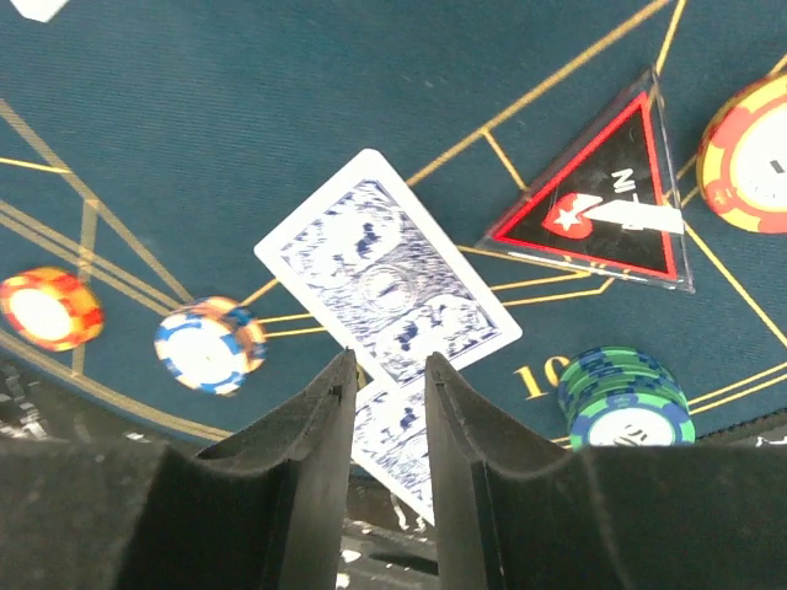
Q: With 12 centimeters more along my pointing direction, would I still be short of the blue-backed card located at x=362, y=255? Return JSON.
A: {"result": false}
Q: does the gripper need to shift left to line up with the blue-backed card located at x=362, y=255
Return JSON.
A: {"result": true}
